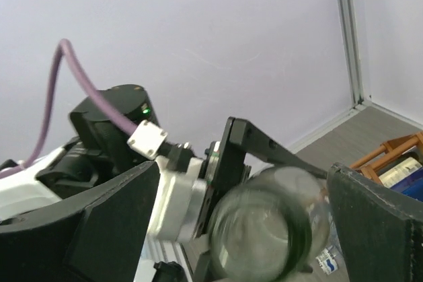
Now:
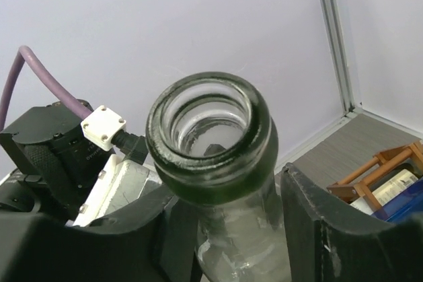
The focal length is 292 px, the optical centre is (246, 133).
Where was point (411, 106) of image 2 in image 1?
[419, 100]
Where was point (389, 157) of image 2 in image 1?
[396, 145]
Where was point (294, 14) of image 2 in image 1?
[310, 5]
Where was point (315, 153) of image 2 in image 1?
[323, 143]
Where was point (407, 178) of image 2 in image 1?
[412, 165]
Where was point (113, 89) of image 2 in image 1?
[134, 71]
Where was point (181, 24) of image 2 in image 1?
[201, 10]
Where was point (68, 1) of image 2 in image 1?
out of view
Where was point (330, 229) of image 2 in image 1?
on the gripper
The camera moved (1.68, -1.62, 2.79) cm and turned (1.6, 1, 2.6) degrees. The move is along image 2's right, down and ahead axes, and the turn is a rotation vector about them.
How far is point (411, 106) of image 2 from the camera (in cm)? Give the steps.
Match in image 1: (419, 100)
Lens distortion: small
Without the rotation = (419, 100) rotated by (-1.6, -1, -2.6) degrees = (410, 101)
Parallax in y = 101 - 106 = -5 px, too small to triangulate
Estimated depth ~ 77.3 cm
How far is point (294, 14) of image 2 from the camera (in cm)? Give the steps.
Match in image 1: (310, 5)
Lens distortion: small
Without the rotation = (310, 5) rotated by (-1.6, -1, -2.6) degrees = (298, 12)
Parallax in x = 298 - 294 = 4 px, too small to triangulate
Estimated depth ~ 77.5 cm
